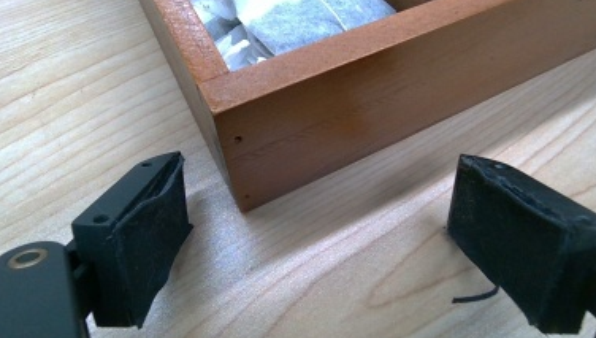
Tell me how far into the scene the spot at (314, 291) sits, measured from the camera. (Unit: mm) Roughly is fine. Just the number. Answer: 95
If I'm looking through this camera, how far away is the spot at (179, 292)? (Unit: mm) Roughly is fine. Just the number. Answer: 92
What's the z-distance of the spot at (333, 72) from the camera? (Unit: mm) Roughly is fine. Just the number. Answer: 66
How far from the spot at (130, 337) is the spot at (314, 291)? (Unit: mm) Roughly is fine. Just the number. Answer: 50
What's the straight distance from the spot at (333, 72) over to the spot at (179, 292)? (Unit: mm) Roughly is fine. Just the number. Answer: 70
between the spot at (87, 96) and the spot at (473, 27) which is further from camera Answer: spot at (87, 96)
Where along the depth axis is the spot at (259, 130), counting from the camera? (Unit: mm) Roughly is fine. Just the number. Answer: 70
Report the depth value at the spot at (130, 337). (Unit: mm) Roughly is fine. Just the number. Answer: 87
